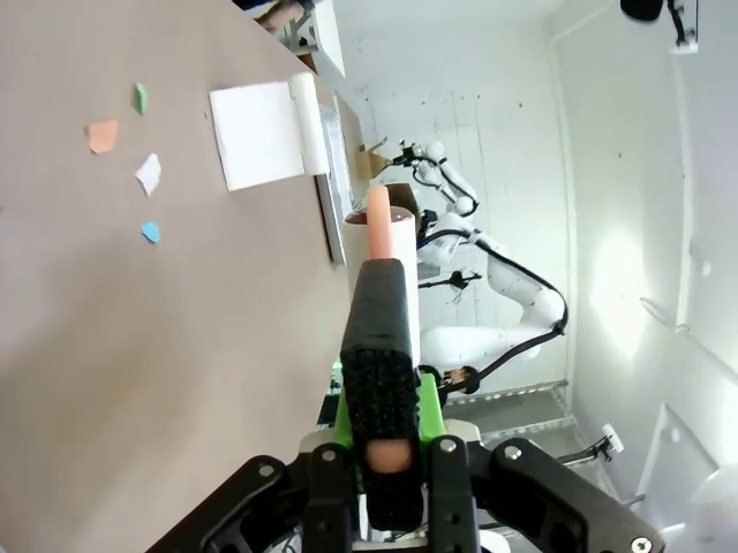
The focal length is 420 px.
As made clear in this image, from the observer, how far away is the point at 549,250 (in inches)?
153.86

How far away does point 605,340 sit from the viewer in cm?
320.2

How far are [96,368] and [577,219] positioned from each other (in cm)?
402.2

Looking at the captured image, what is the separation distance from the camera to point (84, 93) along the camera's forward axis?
7.07 inches

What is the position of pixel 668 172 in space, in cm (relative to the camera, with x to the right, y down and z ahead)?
(180.4, -77.9, 205.6)

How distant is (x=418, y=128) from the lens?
3.767 m

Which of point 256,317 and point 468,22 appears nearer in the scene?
point 256,317

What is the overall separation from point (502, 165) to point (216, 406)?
393.6cm

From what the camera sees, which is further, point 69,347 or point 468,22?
point 468,22

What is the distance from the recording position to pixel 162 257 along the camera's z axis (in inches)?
10.40

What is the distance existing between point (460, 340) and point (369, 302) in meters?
1.013

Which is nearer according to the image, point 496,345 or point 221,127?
point 221,127

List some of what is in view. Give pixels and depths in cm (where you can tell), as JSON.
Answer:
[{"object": "scraps", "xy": [148, 173], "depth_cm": 25.2}, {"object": "roll", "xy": [403, 247]}]

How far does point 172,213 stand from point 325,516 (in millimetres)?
268

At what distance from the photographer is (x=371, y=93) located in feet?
12.155

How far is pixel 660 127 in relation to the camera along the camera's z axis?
2.032 meters

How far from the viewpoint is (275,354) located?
46.7cm

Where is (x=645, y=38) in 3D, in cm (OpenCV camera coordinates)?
(170.9, -165.3, 188.1)
